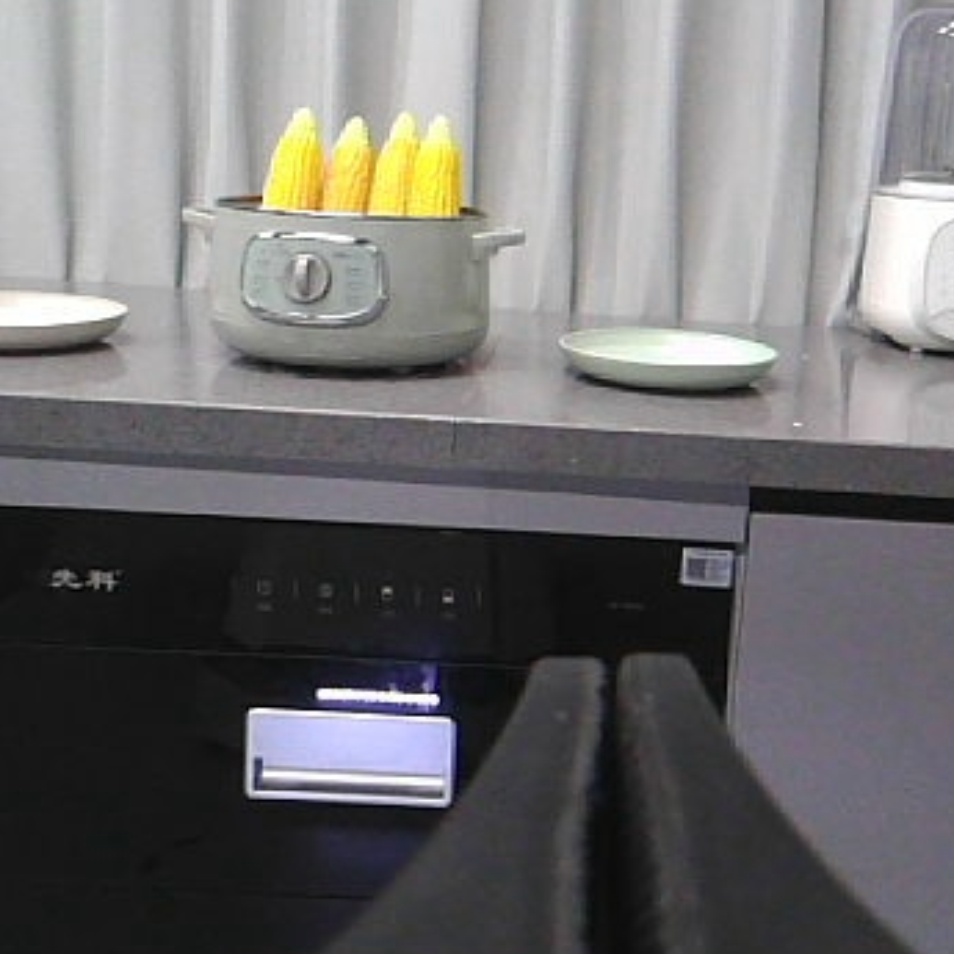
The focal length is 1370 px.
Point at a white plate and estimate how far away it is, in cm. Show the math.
Pixel: (742, 360)
Edges: (564, 350), (771, 367)
Apparent size = sqrt((771 - 564)^2 + (367 - 350)^2) = 208 px
Physical size ≈ 18.5 cm
Distance = focal length * physical size / apparent size = 1370 * 18.5 / 208 = 121.9 cm
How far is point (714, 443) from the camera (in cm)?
101.2
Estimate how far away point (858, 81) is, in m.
1.567
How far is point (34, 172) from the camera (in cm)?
161.2
